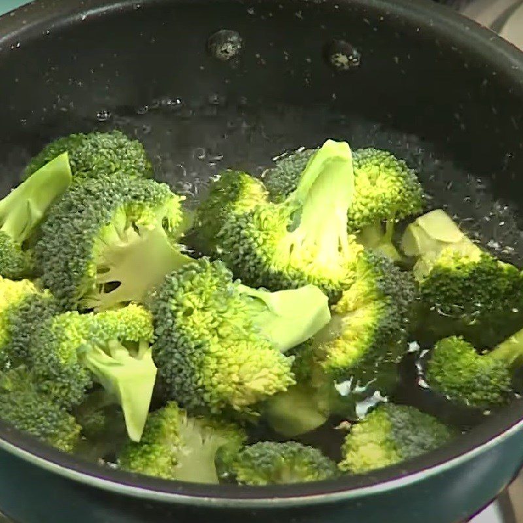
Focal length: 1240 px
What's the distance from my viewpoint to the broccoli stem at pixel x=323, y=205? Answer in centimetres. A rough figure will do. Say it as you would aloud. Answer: fifty centimetres
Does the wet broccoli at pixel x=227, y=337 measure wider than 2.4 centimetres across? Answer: yes
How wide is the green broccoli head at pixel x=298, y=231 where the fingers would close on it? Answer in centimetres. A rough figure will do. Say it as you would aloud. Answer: six centimetres
